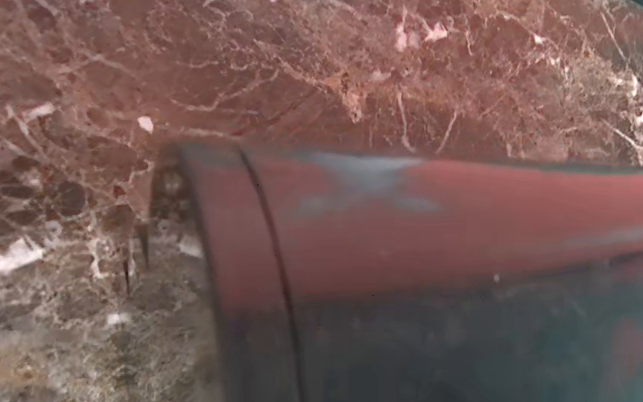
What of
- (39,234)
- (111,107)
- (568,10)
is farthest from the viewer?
(568,10)

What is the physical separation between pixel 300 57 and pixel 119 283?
0.140 meters

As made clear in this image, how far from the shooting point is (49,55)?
0.808 feet

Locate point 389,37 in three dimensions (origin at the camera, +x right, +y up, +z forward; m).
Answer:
(0.043, 0.090, 0.317)

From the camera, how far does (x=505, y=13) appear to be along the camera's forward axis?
36.3 centimetres

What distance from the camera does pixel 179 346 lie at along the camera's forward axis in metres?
0.233

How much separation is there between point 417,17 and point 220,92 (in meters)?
0.136

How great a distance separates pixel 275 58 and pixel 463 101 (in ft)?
0.401

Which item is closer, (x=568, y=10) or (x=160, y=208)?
(x=160, y=208)

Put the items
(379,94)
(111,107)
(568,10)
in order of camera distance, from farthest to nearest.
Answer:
(568,10), (379,94), (111,107)

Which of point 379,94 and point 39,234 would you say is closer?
point 39,234

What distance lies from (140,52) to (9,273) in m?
0.104

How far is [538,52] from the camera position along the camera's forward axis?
36.9cm

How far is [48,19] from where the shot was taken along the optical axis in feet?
0.820

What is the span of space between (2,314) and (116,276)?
1.54 inches

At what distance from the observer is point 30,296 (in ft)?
0.720

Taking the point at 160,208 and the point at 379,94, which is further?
the point at 379,94

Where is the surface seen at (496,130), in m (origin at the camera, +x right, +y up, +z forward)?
(0.119, 0.045, 0.335)

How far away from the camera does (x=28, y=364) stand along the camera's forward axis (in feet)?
0.699

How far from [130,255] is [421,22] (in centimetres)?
21.2

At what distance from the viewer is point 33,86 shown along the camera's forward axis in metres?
0.241

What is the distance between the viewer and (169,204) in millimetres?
247

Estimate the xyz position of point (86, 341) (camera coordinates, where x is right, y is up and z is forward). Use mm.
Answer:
(-91, -55, 222)
